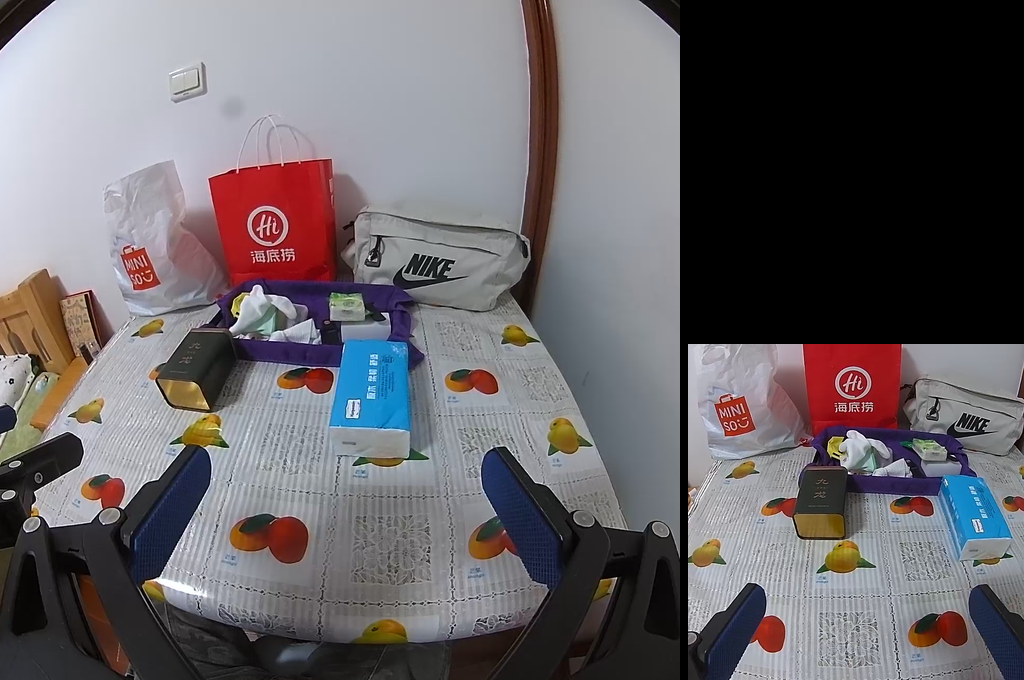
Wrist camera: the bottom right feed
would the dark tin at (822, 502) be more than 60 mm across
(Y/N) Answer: Y
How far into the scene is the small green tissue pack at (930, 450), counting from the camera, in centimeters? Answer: Around 47.8 cm.
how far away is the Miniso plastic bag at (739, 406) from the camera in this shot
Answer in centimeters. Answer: Roughly 43.9 cm from the viewpoint.
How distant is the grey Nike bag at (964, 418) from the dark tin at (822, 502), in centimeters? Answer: ~44.5 cm
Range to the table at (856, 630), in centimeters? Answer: That's 29.6 cm.
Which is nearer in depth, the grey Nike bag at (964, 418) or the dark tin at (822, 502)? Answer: Should be the dark tin.
